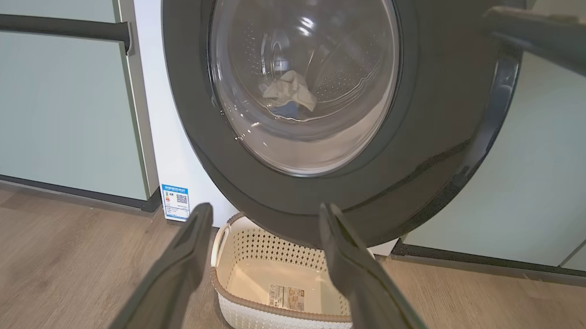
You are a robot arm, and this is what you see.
depth to the cream basket at 280,316: 0.447 m
the spot at pixel 525,328 depth from viewpoint: 0.658 m
estimated depth of the spot at pixel 525,189: 0.603 m
the spot at pixel 47,290 z distance from camera: 0.538 m
sensor-to-spot at pixel 140,250 distance: 0.663 m
